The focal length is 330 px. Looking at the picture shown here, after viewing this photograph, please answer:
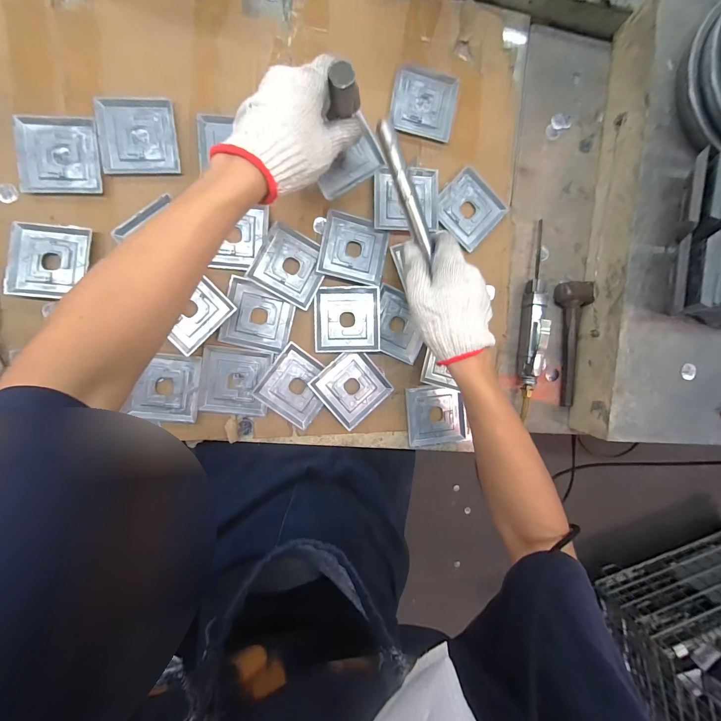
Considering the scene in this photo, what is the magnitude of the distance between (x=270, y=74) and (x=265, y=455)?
446 millimetres

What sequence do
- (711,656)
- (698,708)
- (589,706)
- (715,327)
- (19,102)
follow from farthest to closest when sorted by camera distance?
(711,656) → (698,708) → (715,327) → (19,102) → (589,706)

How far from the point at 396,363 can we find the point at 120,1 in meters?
0.567

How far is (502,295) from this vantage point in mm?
490

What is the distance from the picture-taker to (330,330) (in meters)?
0.454

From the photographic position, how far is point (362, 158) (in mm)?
413

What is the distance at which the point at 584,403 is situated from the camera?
19.20 inches

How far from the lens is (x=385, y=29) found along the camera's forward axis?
1.461 feet

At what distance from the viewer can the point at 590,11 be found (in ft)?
1.565

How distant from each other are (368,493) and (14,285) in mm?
525

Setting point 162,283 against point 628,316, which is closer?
point 162,283

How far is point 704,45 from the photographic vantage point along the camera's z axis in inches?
16.21

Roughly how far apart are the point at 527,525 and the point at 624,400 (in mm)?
240

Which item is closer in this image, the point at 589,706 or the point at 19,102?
the point at 589,706

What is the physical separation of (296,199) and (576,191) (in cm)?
42.1

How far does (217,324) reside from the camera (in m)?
0.430

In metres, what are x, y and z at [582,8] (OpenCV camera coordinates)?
(0.322, -0.510, 0.473)

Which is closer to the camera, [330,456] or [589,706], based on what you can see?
[589,706]

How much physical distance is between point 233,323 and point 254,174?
0.208m

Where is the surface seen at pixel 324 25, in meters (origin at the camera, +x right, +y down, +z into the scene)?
(-0.048, -0.445, 0.434)

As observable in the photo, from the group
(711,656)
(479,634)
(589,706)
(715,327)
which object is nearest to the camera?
(589,706)

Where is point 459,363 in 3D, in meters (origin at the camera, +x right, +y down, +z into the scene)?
(0.104, 0.003, 0.342)

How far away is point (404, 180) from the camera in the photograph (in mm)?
345
